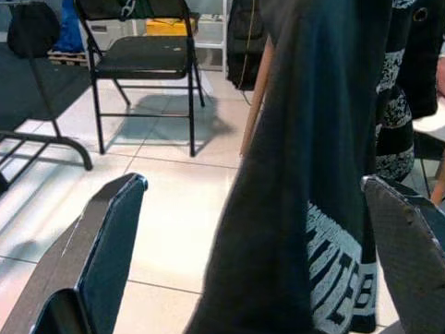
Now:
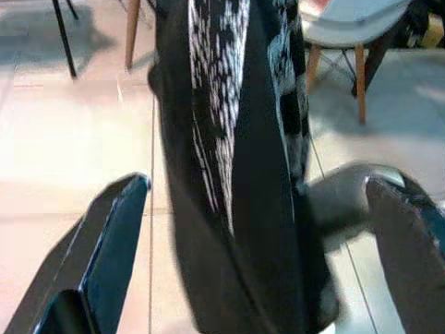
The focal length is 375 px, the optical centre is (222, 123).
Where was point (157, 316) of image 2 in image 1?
out of view
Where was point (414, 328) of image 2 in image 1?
on the gripper
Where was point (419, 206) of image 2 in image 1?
on the gripper
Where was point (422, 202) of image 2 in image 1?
on the gripper
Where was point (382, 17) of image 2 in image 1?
out of view
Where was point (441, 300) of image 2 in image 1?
on the gripper
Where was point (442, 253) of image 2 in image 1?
on the gripper
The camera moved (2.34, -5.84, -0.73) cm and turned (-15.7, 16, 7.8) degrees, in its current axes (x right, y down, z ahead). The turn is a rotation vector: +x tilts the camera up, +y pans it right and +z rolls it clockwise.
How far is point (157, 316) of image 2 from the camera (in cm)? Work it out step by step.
Match in image 1: out of view, so can't triangulate
Estimated depth ≈ 90.8 cm
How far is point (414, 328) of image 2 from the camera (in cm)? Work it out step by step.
Match in image 1: it moves with the camera, so can't triangulate
Estimated depth ≈ 8.4 cm
